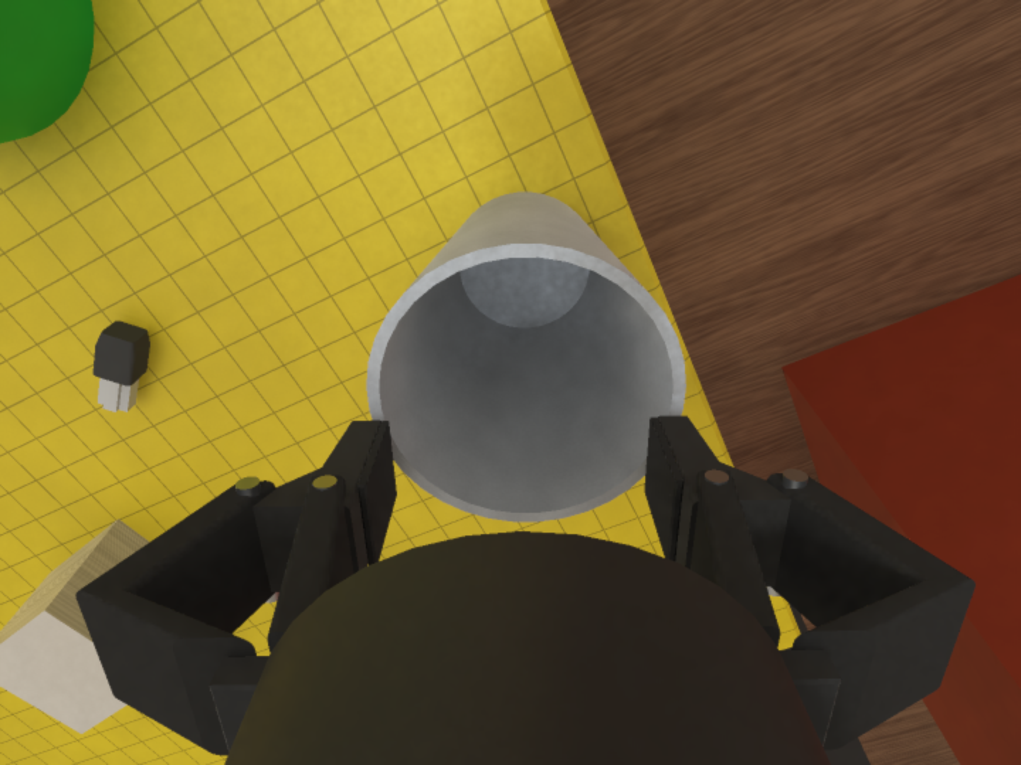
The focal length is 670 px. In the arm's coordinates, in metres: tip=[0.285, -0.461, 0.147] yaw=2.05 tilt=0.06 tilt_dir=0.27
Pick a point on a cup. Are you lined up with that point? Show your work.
Cup: at (525, 367)
Going straight down, the gripper lands at: (520, 303)
Offset right in the picture ≈ 0.002 m
Offset up in the picture ≈ -0.013 m
Picture right, in the arm's axes = (cos(yaw), sin(yaw)) = (cos(2.05), sin(2.05)) = (-0.461, 0.887)
Picture up, in the arm's axes = (-sin(yaw), cos(yaw)) = (-0.887, -0.461)
Move = offset right × picture right + offset up × picture up = 0.002 × (-0.461, 0.887) + (-0.013) × (-0.887, -0.461) = (0.011, 0.008) m
New position = tip + move = (0.285, -0.461) + (0.011, 0.008) = (0.296, -0.453) m
Length of the move = √(0.011² + 0.008²) = 0.014 m
Lined up (within 0.02 m)? 0.014 < 0.02, so yes
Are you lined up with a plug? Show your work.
Plug: at (121, 364)
Going straight down, the gripper lands at: (520, 303)
Offset right in the picture ≈ -0.151 m
Offset up in the picture ≈ -0.019 m
Picture right, in the arm's axes = (cos(yaw), sin(yaw)) = (cos(2.05), sin(2.05)) = (-0.461, 0.887)
Picture up, in the arm's axes = (-sin(yaw), cos(yaw)) = (-0.887, -0.461)
Move = offset right × picture right + offset up × picture up = -0.151 × (-0.461, 0.887) + (-0.019) × (-0.887, -0.461) = (0.086, -0.125) m
New position = tip + move = (0.285, -0.461) + (0.086, -0.125) = (0.371, -0.586) m
Length of the move = √(0.086² + (-0.125)²) = 0.152 m
Lined up (within 0.02 m)? 0.152 ≥ 0.02, so no
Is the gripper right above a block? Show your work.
Block: at (60, 638)
Going straight down, the gripper lands at: (520, 303)
Offset right in the picture ≈ -0.184 m
Offset up in the picture ≈ -0.121 m
Picture right, in the arm's axes = (cos(yaw), sin(yaw)) = (cos(2.05), sin(2.05)) = (-0.461, 0.887)
Picture up, in the arm's axes = (-sin(yaw), cos(yaw)) = (-0.887, -0.461)
Move = offset right × picture right + offset up × picture up = -0.184 × (-0.461, 0.887) + (-0.121) × (-0.887, -0.461) = (0.192, -0.107) m
New position = tip + move = (0.285, -0.461) + (0.192, -0.107) = (0.477, -0.568) m
Length of the move = √(0.192² + (-0.107)²) = 0.220 m
Lined up (within 0.02 m)? 0.220 ≥ 0.02, so no
